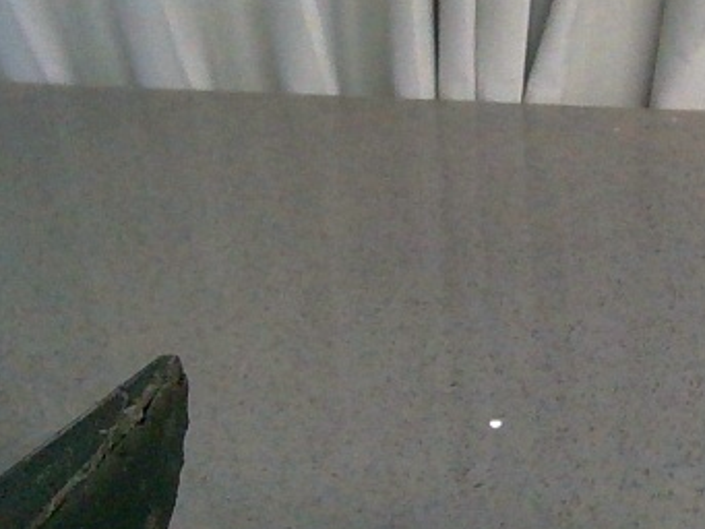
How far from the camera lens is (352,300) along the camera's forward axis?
490 mm

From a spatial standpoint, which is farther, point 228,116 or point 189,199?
point 228,116

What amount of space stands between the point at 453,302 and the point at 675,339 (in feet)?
0.41

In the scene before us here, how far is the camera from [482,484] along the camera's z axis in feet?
1.23

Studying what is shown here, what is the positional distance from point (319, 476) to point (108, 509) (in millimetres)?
314

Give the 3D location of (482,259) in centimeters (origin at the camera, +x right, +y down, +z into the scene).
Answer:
(8.2, -0.3, 51.0)

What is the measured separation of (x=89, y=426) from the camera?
3.48 inches

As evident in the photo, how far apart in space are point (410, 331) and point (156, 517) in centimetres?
37.1

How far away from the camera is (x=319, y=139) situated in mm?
659

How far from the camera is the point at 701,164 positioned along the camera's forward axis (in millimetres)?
566

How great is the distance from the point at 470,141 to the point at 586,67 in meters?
0.12

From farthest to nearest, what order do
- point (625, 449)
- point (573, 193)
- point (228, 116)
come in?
point (228, 116) > point (573, 193) > point (625, 449)

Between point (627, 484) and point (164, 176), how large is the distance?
0.41m

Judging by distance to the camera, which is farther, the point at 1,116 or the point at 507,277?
the point at 1,116

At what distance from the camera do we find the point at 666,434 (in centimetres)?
38.2

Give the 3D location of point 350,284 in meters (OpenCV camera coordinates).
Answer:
(0.000, 0.011, 0.503)

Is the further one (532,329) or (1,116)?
(1,116)

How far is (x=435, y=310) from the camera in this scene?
18.69 inches

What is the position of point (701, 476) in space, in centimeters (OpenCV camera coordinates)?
(15.7, 9.6, 36.1)

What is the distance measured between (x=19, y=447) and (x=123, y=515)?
1.228ft

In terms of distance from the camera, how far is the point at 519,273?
49.4cm

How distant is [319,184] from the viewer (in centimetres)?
60.2

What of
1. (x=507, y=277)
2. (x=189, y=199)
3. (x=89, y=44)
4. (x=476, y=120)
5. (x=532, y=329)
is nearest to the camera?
(x=532, y=329)
